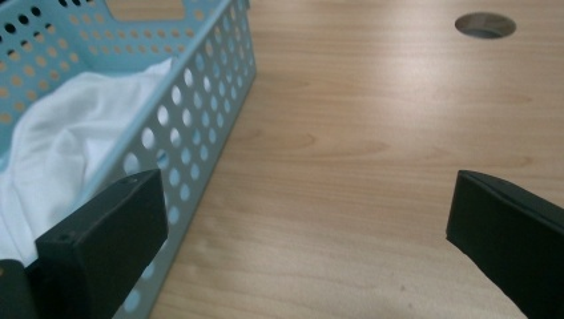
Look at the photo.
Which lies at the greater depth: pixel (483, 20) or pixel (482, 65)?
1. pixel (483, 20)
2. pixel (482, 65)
1. pixel (483, 20)

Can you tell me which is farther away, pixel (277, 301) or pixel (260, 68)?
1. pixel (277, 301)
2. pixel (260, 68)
2. pixel (260, 68)

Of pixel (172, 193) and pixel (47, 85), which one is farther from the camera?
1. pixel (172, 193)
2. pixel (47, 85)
2. pixel (47, 85)

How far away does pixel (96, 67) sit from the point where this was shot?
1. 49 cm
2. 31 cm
2. 31 cm

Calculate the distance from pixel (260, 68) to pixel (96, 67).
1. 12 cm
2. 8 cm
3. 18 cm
3. 18 cm

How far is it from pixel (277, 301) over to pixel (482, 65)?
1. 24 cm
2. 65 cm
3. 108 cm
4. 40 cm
1. 24 cm

